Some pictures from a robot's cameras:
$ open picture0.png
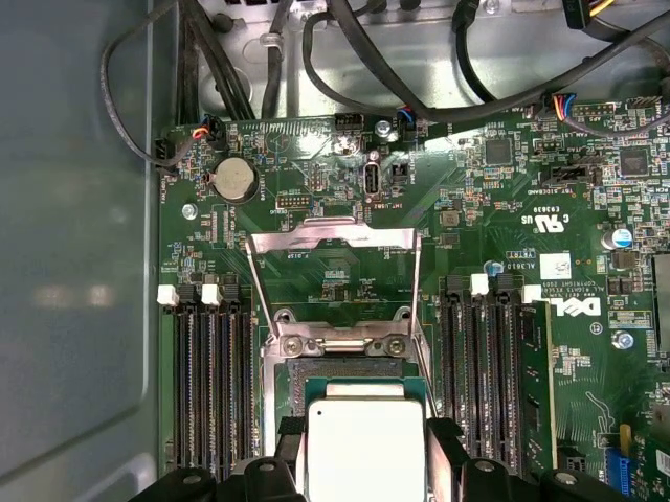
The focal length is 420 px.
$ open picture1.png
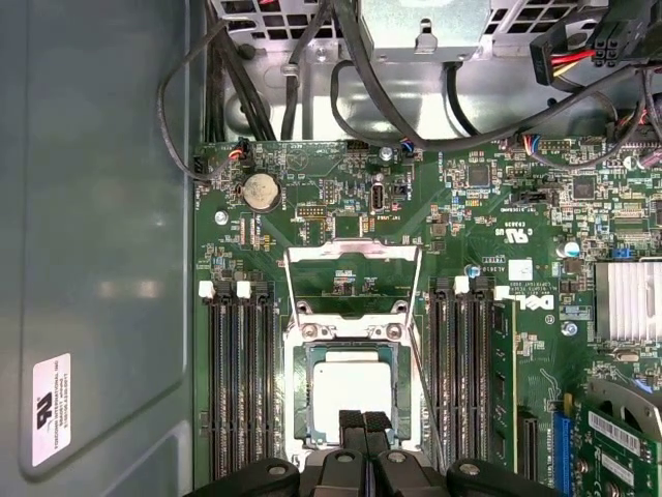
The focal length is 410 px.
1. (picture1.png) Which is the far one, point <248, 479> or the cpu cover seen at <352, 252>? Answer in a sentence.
Between point <248, 479> and the cpu cover seen at <352, 252>, the more distant from the lens is the cpu cover seen at <352, 252>.
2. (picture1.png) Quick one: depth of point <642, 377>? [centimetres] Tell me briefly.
Point <642, 377> sits 22.3cm from the camera.
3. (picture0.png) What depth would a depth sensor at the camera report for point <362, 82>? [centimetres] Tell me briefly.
Point <362, 82> lies at roughly 21.2cm from the camera.
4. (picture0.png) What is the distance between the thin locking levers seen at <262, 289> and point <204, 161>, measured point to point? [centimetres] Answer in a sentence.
Measured in 3D, the distance from the thin locking levers seen at <262, 289> to point <204, 161> is 7.0cm.
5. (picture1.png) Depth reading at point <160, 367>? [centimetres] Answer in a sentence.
Relative to the camera, point <160, 367> sits at a depth of 19.9cm.
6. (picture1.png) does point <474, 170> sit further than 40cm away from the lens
Nope.
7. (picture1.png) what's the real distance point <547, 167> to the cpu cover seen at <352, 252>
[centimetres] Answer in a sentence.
The estimated distance from the cpu cover seen at <352, 252> to point <547, 167> is 12.0cm.
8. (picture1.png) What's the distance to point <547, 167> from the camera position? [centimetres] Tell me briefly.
The z-distance from the camera to point <547, 167> is 22.8cm.
